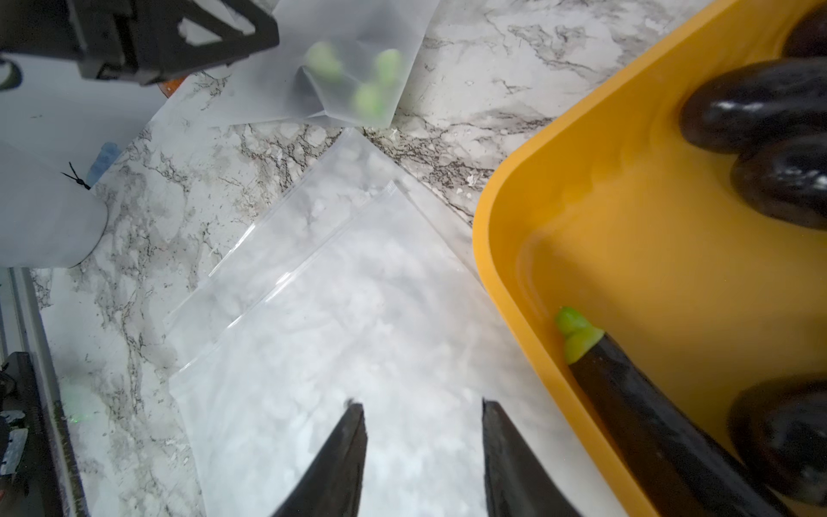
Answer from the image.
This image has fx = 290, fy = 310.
[request] Does the end effector have to travel left to line up with the yellow tray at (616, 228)? Reply YES or NO.
[reply] NO
[request] Does the end effector have to travel left to line up with the eggplant at (693, 480)? Reply YES or NO.
[reply] NO
[request] How much reach is still needed along the approach axis to get level with the yellow tray? Use a full sentence.
[reply] Along the tool axis, the yellow tray sits beyond the tool tip by 11.1 centimetres.
